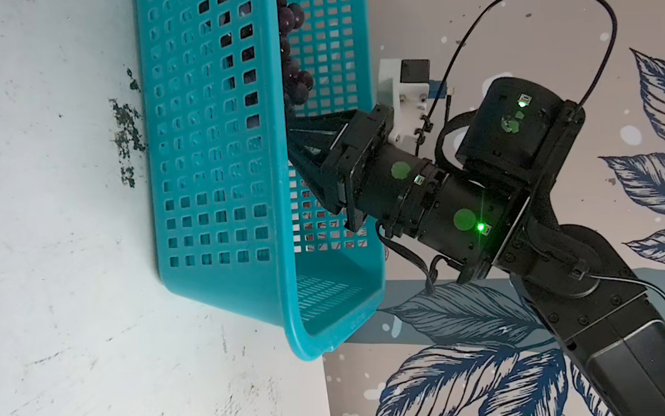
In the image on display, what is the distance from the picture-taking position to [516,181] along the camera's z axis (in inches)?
12.33

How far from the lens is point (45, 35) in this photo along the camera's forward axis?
205 mm

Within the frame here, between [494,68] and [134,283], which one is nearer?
[134,283]

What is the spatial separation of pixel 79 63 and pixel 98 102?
20 mm

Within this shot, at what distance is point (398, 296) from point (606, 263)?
0.975ft

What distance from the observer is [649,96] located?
458 millimetres

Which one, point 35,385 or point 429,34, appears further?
point 429,34

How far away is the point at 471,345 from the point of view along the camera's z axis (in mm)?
533

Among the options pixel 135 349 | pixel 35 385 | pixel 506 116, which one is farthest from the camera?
pixel 506 116

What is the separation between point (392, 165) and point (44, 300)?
0.816ft

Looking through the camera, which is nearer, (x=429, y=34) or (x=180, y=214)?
(x=180, y=214)

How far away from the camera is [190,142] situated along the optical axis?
0.240 meters

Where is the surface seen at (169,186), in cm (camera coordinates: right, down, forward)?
(-10.0, -1.1, 25.3)

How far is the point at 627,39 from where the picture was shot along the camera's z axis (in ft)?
1.521

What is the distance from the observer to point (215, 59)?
230 millimetres

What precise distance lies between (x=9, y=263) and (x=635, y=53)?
54.8 cm

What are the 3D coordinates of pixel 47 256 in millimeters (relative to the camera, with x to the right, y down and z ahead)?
(-135, 22, 187)

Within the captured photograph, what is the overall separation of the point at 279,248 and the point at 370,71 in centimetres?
29.8

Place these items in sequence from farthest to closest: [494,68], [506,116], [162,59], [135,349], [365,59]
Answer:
[494,68] > [365,59] > [506,116] > [162,59] > [135,349]

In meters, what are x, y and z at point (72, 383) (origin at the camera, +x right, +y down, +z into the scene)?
(-0.128, 0.080, 0.189)

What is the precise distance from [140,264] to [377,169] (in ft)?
0.618

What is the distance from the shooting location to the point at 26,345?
0.561 feet

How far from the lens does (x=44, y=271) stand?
0.185 metres
